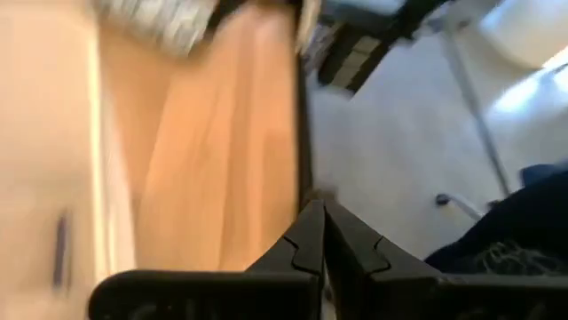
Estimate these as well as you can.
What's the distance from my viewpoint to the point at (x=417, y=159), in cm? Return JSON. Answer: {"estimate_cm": 169.2}
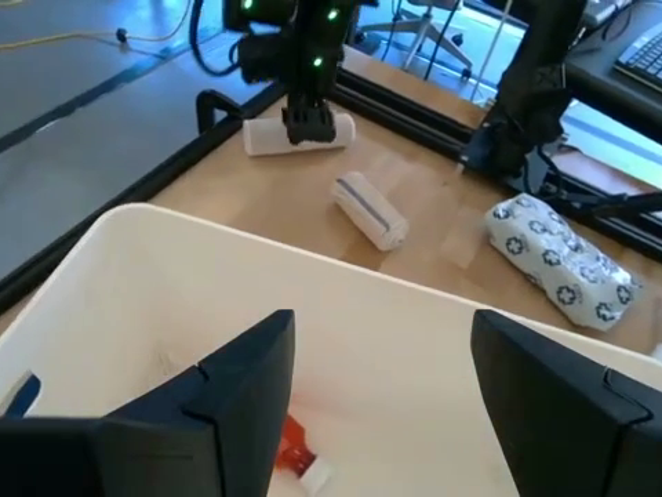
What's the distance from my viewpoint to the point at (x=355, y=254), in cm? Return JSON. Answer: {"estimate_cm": 55.9}
